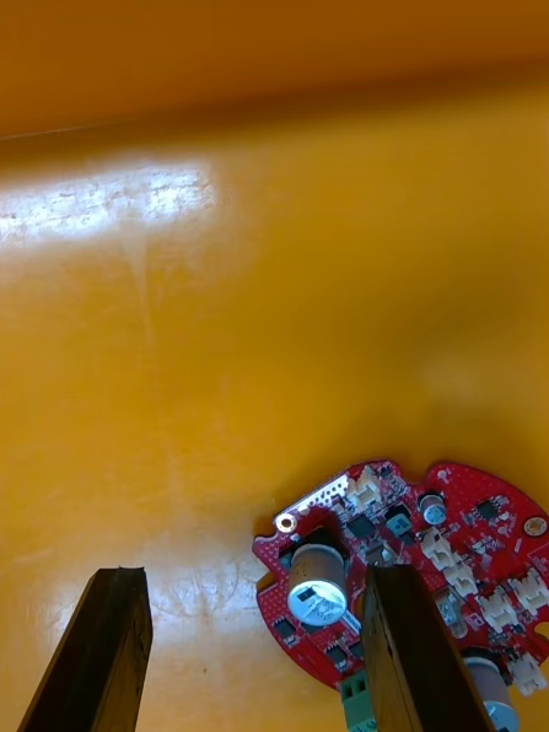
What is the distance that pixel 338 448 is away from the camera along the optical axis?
0.474 ft

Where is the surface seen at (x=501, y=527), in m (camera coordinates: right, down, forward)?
(0.064, 0.045, 0.138)

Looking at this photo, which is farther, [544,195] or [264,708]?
[264,708]

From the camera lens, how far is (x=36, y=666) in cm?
15.7

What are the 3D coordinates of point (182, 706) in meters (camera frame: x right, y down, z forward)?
(-0.031, 0.116, 0.164)

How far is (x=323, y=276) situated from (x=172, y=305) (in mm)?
42

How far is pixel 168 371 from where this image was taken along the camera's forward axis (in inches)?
5.38

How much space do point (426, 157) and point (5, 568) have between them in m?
0.17

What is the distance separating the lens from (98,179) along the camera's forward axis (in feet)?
0.41

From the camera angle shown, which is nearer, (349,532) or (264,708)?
(349,532)

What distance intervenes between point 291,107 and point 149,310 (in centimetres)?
6.5

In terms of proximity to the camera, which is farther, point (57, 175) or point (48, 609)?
point (48, 609)

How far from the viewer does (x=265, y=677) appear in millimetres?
162

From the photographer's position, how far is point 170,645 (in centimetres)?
15.8

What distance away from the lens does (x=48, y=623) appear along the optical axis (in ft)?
0.51

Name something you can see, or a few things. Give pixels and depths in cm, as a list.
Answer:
- circuit board [461, 550]: 14.0 cm

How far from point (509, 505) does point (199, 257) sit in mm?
109

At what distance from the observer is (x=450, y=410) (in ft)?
0.47
